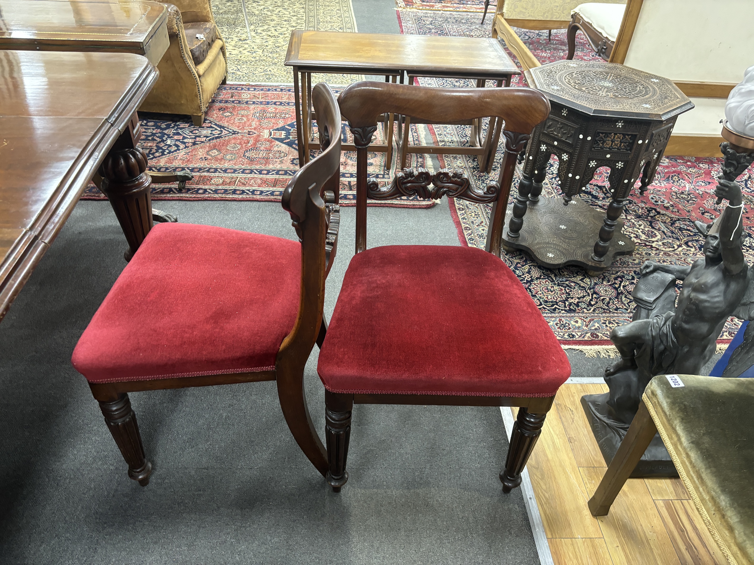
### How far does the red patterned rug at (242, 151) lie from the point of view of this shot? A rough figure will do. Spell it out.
Two hundred sixty-eight centimetres

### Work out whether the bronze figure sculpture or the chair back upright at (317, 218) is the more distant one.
The bronze figure sculpture

